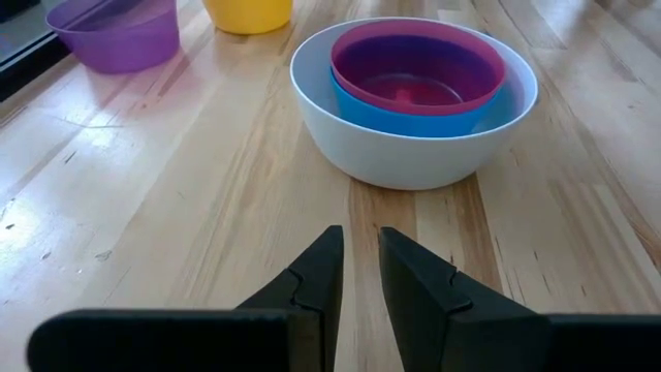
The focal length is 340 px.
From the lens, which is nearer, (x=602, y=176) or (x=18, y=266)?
(x=18, y=266)

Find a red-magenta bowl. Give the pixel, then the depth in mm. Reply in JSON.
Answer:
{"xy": [417, 70], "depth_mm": 284}

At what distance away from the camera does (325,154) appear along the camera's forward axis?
0.231m

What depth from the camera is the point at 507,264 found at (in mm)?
188

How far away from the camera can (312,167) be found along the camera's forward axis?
242mm

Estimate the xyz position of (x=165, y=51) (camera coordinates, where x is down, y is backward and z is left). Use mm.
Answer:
(-145, -348, 176)

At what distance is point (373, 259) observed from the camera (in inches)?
7.51

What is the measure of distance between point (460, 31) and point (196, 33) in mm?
307

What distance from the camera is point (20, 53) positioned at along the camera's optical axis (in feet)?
1.099

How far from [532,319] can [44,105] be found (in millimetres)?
397

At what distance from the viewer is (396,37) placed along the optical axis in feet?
0.895

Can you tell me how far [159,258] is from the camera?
19.2cm

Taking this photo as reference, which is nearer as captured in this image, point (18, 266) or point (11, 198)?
point (18, 266)

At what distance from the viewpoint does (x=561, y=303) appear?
0.565 feet

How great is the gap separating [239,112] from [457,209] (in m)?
0.195

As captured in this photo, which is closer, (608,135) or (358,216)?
(358,216)

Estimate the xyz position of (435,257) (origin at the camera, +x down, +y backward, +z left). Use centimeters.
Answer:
(1.6, -8.1, -2.5)

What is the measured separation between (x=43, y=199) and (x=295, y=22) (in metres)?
0.329
